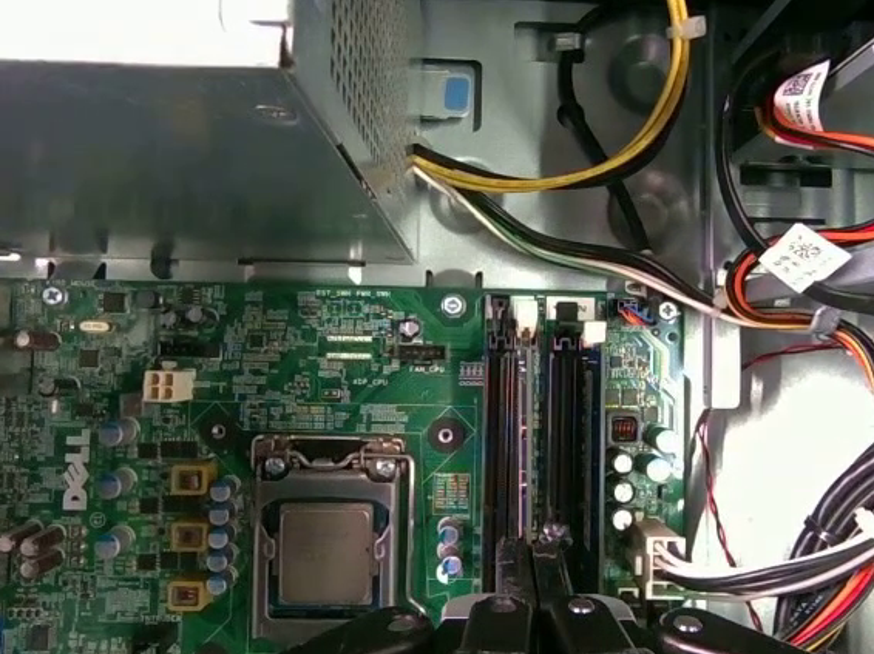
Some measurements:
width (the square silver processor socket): 30 mm
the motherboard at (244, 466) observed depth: 201 mm
